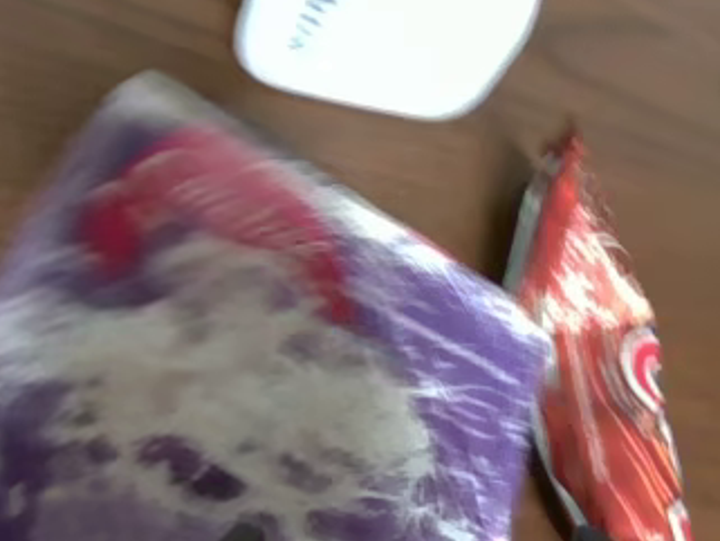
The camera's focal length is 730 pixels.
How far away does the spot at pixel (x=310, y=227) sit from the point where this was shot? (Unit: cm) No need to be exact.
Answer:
16 centimetres
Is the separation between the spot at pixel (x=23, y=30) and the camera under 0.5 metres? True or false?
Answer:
true
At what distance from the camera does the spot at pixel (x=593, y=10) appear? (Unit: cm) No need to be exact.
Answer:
35 centimetres
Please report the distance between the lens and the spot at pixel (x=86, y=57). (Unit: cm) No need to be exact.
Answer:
23 centimetres
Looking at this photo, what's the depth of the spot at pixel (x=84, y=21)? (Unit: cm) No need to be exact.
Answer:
23 centimetres
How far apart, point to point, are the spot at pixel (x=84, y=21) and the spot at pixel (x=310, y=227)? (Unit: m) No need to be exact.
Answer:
0.12 metres
